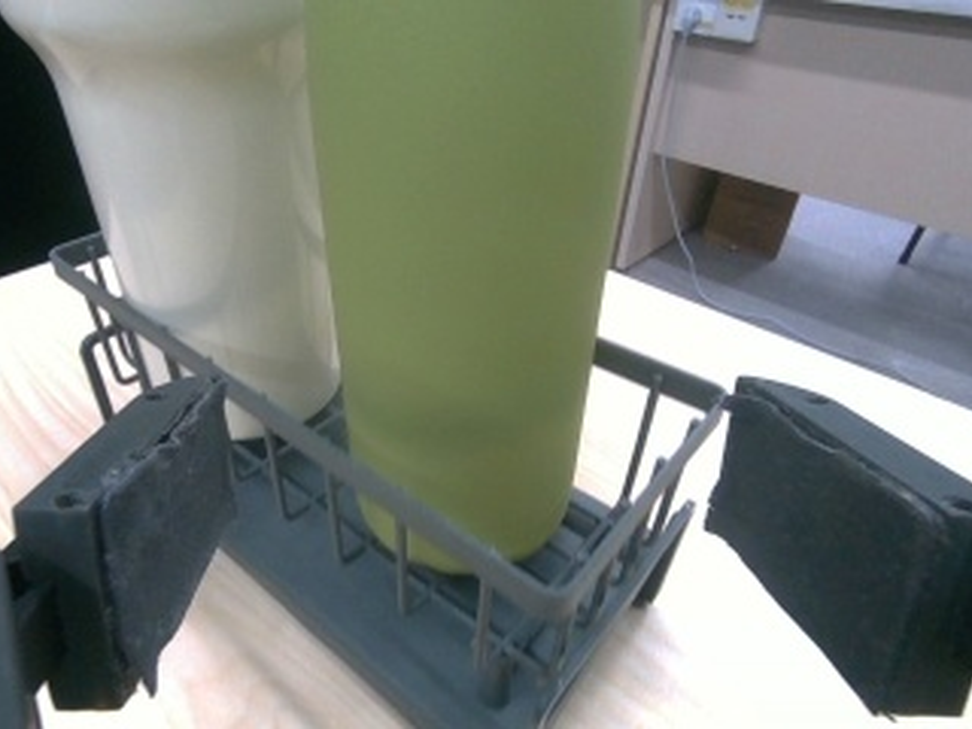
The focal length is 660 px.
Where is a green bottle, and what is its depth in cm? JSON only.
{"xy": [472, 89], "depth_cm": 11.6}
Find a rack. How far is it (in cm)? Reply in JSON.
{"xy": [460, 660], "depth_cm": 21.1}
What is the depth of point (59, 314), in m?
0.405
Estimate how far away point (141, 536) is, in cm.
7.2
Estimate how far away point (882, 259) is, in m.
1.980
